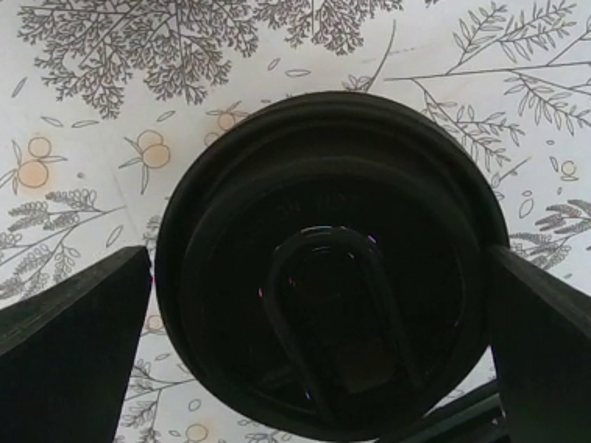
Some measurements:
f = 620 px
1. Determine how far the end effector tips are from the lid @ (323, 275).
It's 0.9cm.
